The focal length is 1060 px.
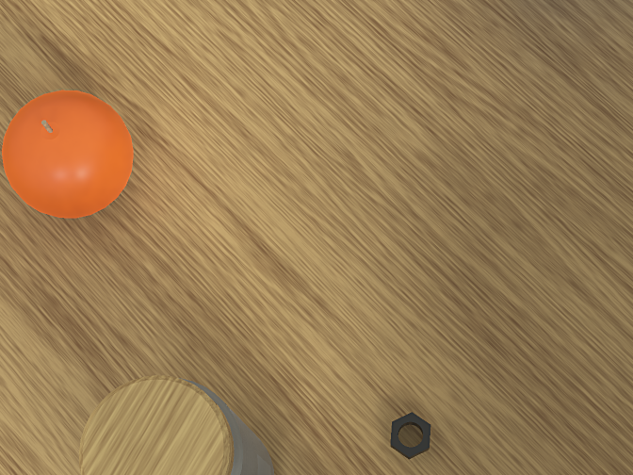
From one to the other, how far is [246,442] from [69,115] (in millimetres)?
201

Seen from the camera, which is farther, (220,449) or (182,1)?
(182,1)

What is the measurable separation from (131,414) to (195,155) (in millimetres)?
215

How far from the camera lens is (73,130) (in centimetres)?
53.2

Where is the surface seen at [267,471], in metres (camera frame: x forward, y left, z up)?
(0.499, 0.023, -0.110)

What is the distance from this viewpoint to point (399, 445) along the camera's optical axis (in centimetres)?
52.2

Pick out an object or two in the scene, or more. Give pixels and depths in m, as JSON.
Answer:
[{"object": "nut", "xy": [416, 422], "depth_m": 0.525}]

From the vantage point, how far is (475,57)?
59.5 cm

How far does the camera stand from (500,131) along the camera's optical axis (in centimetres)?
58.0

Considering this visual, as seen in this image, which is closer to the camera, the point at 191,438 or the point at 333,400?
the point at 191,438

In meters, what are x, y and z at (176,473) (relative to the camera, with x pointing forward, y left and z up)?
(0.398, 0.052, -0.088)

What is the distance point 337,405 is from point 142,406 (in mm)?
156

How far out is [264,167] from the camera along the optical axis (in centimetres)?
58.3

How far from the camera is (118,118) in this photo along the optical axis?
1.819 ft

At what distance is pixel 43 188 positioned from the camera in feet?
1.750

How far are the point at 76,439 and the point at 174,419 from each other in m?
0.160

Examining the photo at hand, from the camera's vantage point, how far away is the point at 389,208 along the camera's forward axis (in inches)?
22.47

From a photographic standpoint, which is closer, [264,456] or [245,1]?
[264,456]
